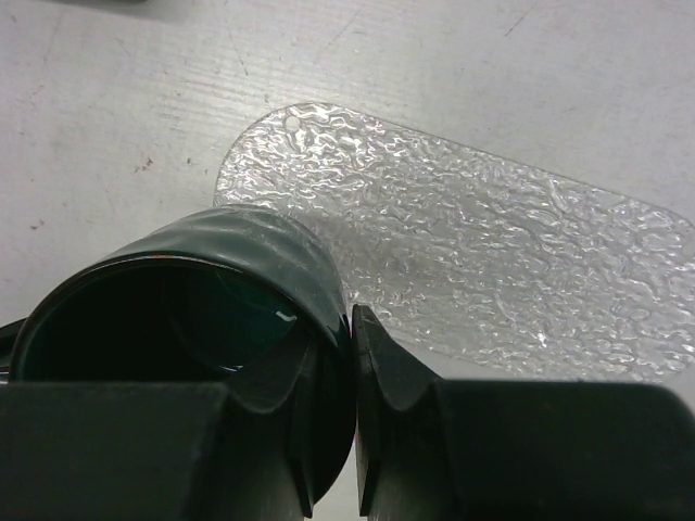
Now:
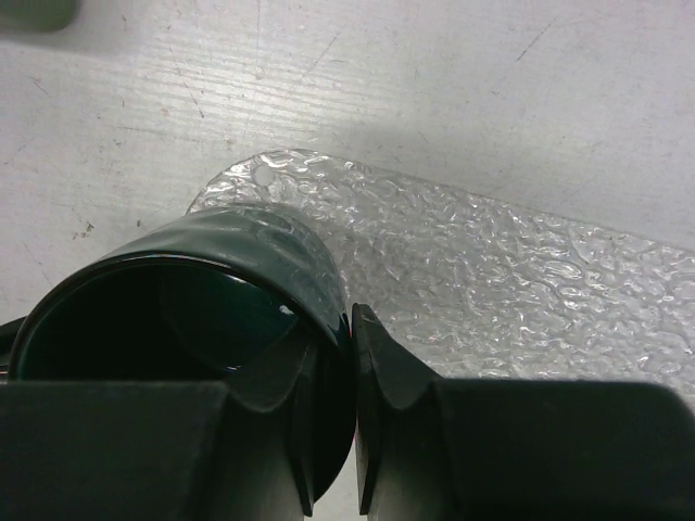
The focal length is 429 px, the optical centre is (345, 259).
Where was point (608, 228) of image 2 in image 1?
[583, 182]
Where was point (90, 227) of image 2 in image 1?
[150, 162]
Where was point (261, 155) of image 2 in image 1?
[291, 107]
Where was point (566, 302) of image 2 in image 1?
[545, 247]
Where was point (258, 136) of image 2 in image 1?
[291, 91]
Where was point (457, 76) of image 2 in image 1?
[455, 48]
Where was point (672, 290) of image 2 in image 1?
[640, 241]
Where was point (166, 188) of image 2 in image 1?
[213, 132]
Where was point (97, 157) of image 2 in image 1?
[160, 104]
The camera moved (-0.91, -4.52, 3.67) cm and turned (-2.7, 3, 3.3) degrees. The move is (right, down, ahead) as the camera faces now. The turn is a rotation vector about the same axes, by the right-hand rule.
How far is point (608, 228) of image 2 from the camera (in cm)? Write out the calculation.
Match in image 1: (583, 182)
Lens distortion: small
Without the rotation = (583, 182) rotated by (2.7, -3, -3.3) degrees = (551, 151)
Shift in y = 151 - 228 = -77 px
Pixels from centre = 151 - 259 = -108 px
Depth = (focal length * move down - pixels from centre * move ahead) / shift = (429 * (-4.52) - (-108) * 3.67) / (-77) = (-1939.08 - (-396.36)) / (-77) = -1542.72 / (-77) = 20.0 cm
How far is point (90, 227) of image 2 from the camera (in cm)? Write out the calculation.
Match in image 1: (150, 162)
Lens distortion: small
Without the rotation = (150, 162) rotated by (2.7, -3, -3.3) degrees = (114, 150)
Shift in y = 150 - 227 = -77 px
Pixels from centre = 150 - 259 = -109 px
Depth = (focal length * move down - pixels from centre * move ahead) / shift = (429 * (-4.52) - (-109) * 3.67) / (-77) = (-1939.08 - (-400.03)) / (-77) = -1539.05 / (-77) = 20.0 cm
